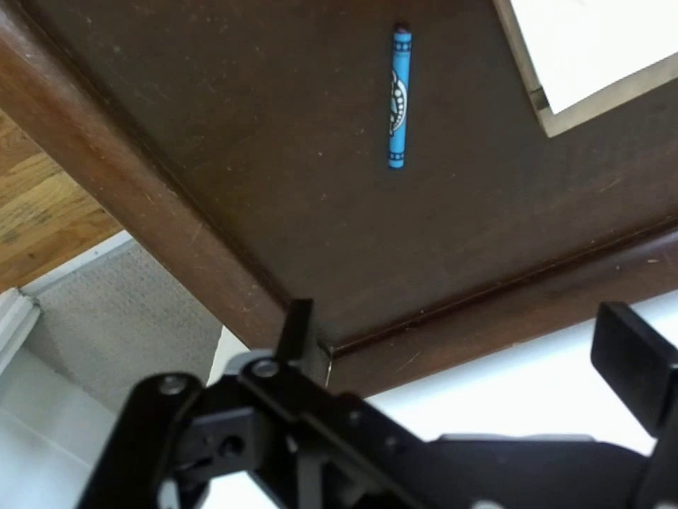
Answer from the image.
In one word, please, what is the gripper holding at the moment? Nothing
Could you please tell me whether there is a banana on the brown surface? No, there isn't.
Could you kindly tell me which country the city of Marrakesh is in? Morocco
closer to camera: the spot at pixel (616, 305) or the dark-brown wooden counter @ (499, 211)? Comparing how far the spot at pixel (616, 305) and the dark-brown wooden counter @ (499, 211) are from the camera, the nearer is the spot at pixel (616, 305).
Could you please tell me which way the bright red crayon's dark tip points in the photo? The crayon is blue; its tip points up.
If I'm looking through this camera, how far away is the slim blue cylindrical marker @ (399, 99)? From the viewpoint of this photo, the slim blue cylindrical marker @ (399, 99) is 28 centimetres away.
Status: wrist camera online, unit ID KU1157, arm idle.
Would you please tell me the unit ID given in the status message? The unit ID is KU1157.
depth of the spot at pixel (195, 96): The spot at pixel (195, 96) sits 29 centimetres from the camera.
